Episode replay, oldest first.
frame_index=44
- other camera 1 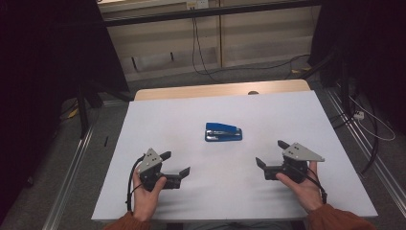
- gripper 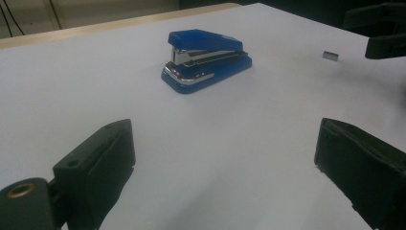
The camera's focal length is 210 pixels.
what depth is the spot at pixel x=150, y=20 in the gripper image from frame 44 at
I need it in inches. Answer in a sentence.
Seen from the camera, the spot at pixel x=150, y=20 in the gripper image from frame 44 lies at a depth of 19.3in.

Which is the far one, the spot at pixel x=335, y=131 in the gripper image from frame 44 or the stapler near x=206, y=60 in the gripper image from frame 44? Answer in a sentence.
Measured from the camera, the farther of the spot at pixel x=335, y=131 in the gripper image from frame 44 and the stapler near x=206, y=60 in the gripper image from frame 44 is the stapler near x=206, y=60 in the gripper image from frame 44.

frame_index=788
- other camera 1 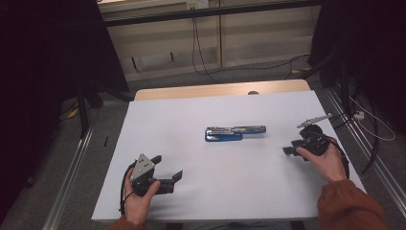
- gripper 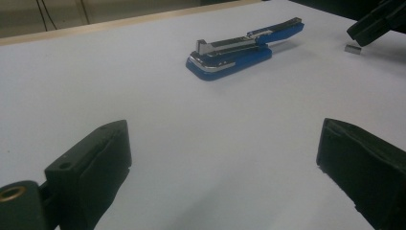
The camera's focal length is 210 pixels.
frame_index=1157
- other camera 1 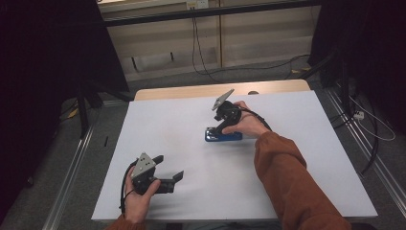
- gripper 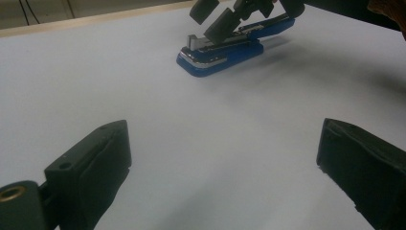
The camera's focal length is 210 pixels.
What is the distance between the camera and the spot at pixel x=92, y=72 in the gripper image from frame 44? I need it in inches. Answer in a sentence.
The spot at pixel x=92, y=72 in the gripper image from frame 44 has a depth from the camera of 10.6in.

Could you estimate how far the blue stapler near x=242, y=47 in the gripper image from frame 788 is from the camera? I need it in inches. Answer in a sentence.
The camera sees the blue stapler near x=242, y=47 in the gripper image from frame 788 at a depth of 11.6in.

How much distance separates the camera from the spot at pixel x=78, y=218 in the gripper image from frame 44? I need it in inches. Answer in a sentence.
The spot at pixel x=78, y=218 in the gripper image from frame 44 lies at roughly 2.4in from the camera.

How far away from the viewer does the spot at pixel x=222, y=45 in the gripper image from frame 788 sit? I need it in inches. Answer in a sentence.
In camera coordinates, the spot at pixel x=222, y=45 in the gripper image from frame 788 has a depth of 10.9in.

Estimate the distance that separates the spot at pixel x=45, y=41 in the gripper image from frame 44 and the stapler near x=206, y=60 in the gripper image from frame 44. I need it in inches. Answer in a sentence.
A string stretched from the spot at pixel x=45, y=41 in the gripper image from frame 44 to the stapler near x=206, y=60 in the gripper image from frame 44 would measure 12.2in.

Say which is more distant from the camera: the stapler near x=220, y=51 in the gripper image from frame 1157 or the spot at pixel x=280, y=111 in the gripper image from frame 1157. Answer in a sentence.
Given the stapler near x=220, y=51 in the gripper image from frame 1157 and the spot at pixel x=280, y=111 in the gripper image from frame 1157, the farther one from the lens is the stapler near x=220, y=51 in the gripper image from frame 1157.

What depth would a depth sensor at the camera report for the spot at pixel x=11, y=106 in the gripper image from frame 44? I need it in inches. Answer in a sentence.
The spot at pixel x=11, y=106 in the gripper image from frame 44 has a depth from the camera of 8.3in.

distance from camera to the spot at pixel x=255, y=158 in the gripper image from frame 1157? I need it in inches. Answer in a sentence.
The distance from the camera to the spot at pixel x=255, y=158 in the gripper image from frame 1157 is 7.1in.

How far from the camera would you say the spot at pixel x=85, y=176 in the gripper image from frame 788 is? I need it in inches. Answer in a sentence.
The spot at pixel x=85, y=176 in the gripper image from frame 788 has a depth from the camera of 2.4in.

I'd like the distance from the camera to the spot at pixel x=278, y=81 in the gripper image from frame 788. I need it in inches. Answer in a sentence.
The camera sees the spot at pixel x=278, y=81 in the gripper image from frame 788 at a depth of 10.9in.

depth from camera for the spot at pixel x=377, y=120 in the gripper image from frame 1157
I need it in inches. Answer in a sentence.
The z-distance from the camera to the spot at pixel x=377, y=120 in the gripper image from frame 1157 is 9.1in.

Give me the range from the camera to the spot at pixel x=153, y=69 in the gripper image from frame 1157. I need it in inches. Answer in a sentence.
The camera sees the spot at pixel x=153, y=69 in the gripper image from frame 1157 at a depth of 10.6in.

